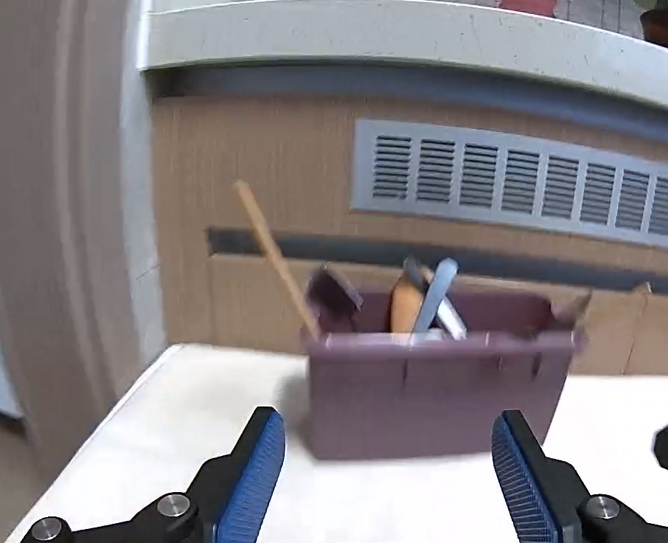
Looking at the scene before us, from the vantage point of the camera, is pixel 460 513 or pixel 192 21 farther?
pixel 192 21

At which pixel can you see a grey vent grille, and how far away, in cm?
(590, 192), 35.2 cm

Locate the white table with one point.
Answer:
(148, 431)

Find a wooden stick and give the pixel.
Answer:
[277, 258]

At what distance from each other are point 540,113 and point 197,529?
0.382 m

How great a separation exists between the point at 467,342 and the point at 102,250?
28.7 cm

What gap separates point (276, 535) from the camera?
234 millimetres

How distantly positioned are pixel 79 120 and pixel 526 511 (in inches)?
13.92

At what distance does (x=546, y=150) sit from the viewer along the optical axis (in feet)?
1.146

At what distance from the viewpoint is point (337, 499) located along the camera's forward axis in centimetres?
26.4

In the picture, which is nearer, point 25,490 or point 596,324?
point 596,324

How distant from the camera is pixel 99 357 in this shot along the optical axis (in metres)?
0.353

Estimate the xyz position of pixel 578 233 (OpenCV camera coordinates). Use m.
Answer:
(0.217, -0.037, 0.365)

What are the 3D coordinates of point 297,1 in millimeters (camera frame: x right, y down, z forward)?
(-36, -221, 325)

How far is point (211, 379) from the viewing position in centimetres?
38.7

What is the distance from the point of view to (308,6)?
325 mm

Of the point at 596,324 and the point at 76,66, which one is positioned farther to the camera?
the point at 596,324

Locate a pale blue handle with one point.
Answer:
[435,295]

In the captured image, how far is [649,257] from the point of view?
35.6 cm

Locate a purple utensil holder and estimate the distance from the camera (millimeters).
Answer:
[436,395], 277 millimeters

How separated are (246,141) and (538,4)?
753 mm

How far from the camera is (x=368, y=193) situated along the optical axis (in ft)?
1.280
